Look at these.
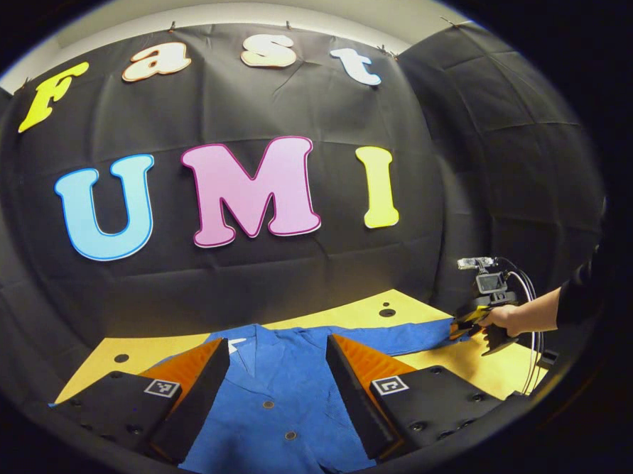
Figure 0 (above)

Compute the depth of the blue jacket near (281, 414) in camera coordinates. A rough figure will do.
307 millimetres
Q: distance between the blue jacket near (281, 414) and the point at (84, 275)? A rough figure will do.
693 millimetres
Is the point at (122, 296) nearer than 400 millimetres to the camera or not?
no
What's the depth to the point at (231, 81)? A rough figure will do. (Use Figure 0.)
514 millimetres
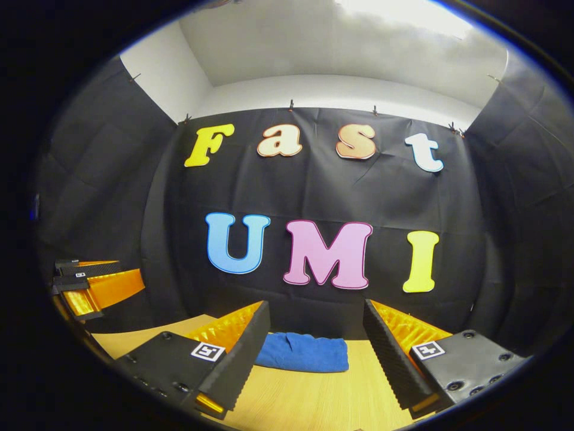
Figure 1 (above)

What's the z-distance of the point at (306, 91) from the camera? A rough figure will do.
1210 millimetres
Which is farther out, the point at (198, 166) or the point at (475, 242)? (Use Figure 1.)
the point at (198, 166)
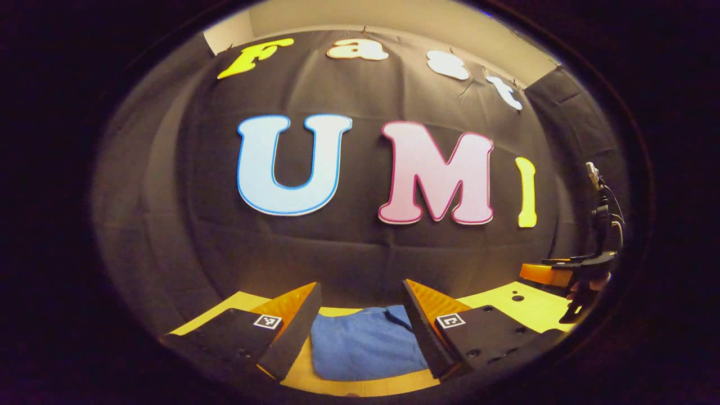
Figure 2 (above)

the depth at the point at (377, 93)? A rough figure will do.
440 millimetres
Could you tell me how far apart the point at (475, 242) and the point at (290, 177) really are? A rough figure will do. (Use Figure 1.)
1007 millimetres
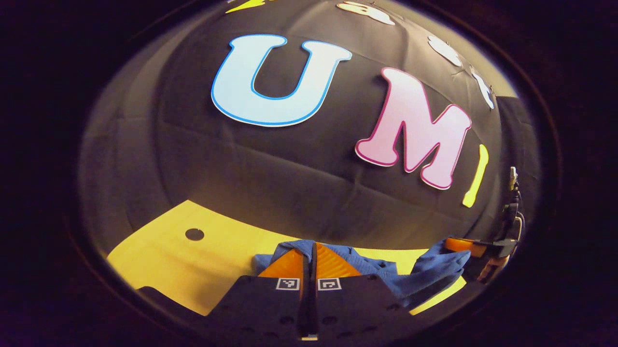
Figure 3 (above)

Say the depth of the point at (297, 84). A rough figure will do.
285 millimetres
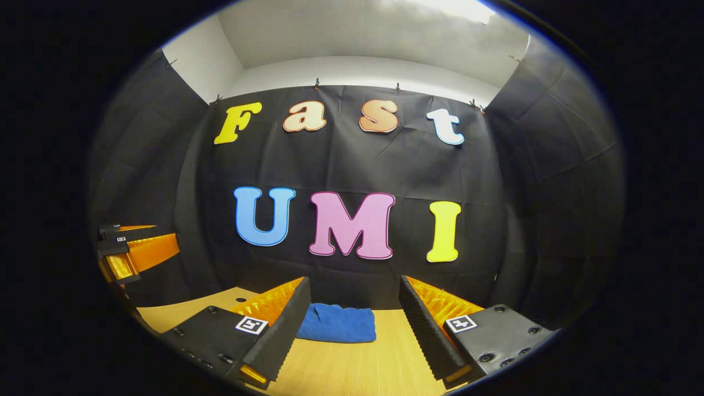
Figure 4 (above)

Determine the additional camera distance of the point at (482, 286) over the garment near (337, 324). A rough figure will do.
104 millimetres
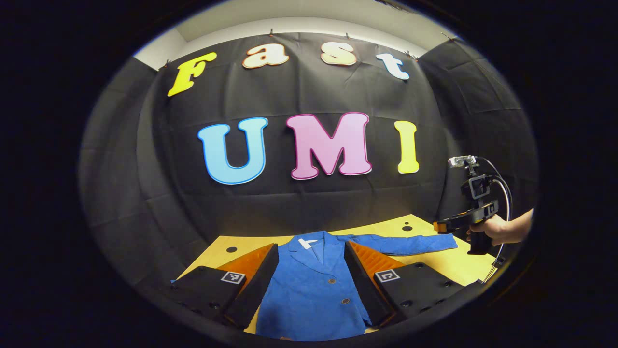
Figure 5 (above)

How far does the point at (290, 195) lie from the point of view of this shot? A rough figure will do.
708 millimetres
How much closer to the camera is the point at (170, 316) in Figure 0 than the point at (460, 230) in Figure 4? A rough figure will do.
161 millimetres
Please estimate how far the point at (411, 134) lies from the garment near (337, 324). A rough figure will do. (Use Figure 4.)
1056 millimetres
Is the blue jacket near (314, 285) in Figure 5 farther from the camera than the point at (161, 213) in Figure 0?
no
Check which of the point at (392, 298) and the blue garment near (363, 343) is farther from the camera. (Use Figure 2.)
the point at (392, 298)
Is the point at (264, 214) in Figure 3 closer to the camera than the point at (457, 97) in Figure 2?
yes
